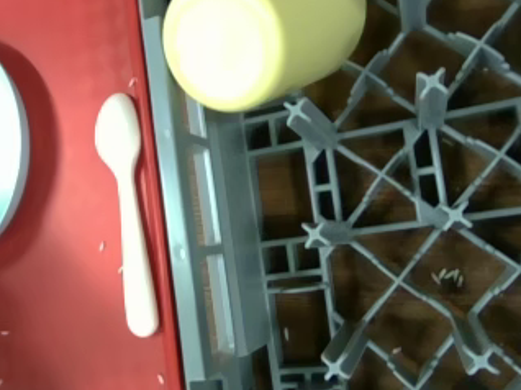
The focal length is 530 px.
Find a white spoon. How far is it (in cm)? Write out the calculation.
Position in the image: (128, 217)
Opposite edges: (113, 94), (136, 335)
Size in the image = √((136 − 113)² + (335 − 94)²) = 242 px
Actual size ≈ 15.7 cm
Depth = focal length × actual size / size in the image = 530 × 15.7 / 242 = 34.4 cm
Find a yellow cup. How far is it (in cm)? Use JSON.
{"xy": [264, 18], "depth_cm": 20.1}
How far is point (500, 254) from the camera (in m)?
0.243
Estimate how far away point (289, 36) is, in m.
0.206
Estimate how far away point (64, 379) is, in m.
0.364
